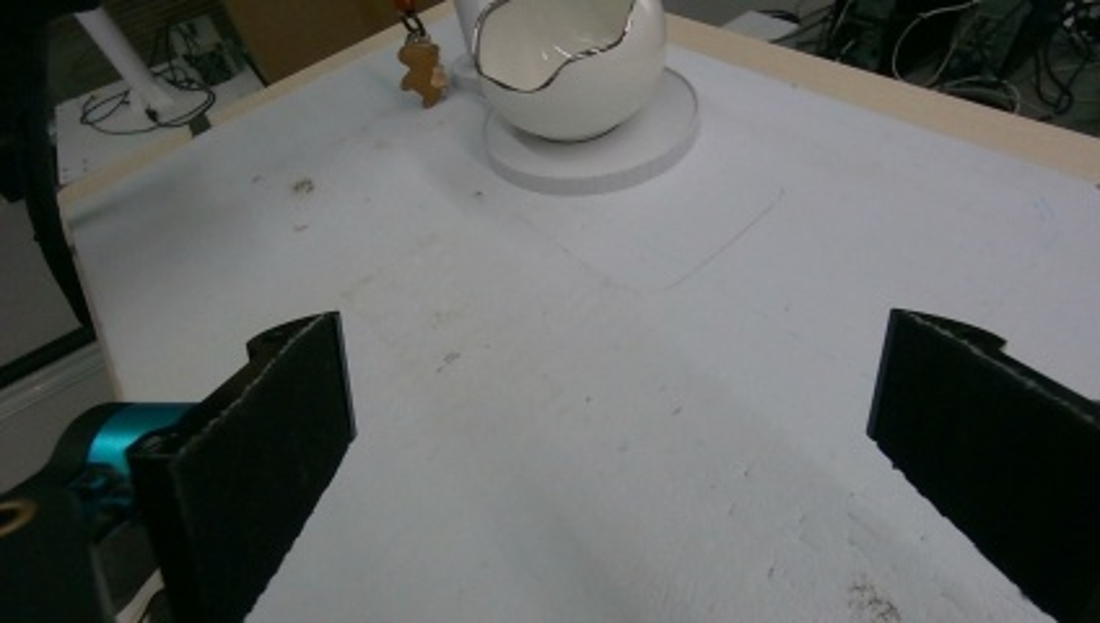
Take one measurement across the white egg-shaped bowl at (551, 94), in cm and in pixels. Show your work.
Real span ≈ 12.8 cm
Edge pixels: (478, 70), (662, 70)
Span in the image = 662 − 478 = 184 px
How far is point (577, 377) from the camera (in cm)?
29.7
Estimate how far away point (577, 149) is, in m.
0.402
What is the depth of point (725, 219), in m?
0.356
